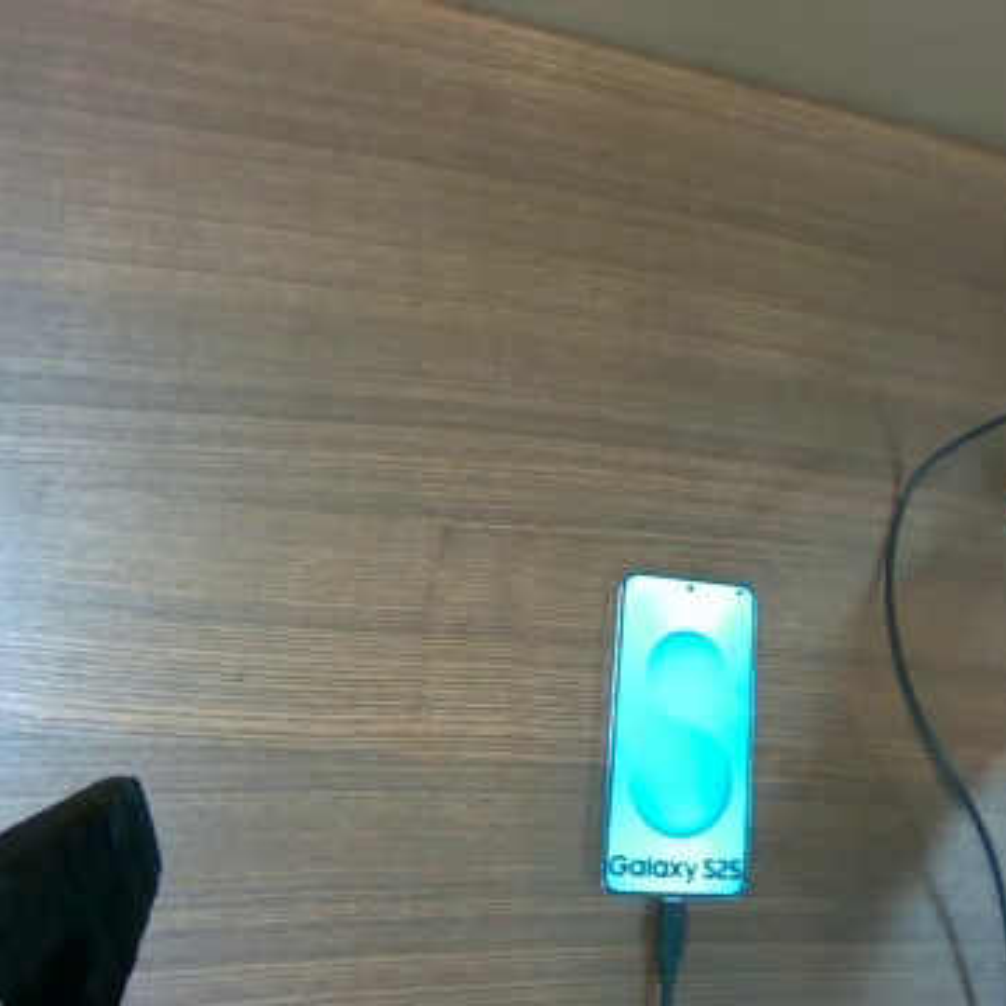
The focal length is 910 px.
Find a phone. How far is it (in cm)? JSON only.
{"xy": [686, 644], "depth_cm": 43.5}
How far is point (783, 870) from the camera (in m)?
0.433
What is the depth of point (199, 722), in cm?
37.5
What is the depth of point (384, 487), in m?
0.420
